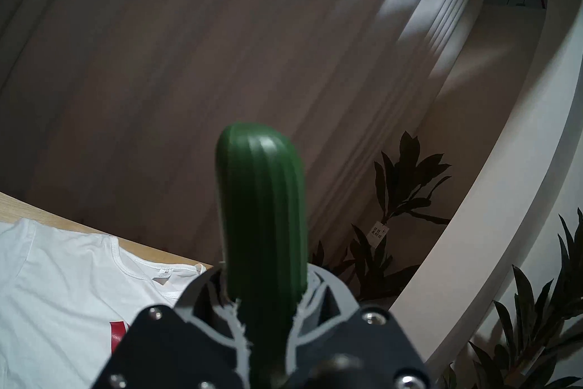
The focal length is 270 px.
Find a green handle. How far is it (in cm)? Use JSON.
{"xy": [260, 172], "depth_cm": 8.3}
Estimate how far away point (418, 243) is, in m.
1.438
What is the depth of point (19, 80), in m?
0.707
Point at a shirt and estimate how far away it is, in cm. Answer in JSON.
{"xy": [51, 296], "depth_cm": 27.3}
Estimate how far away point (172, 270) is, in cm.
47.5
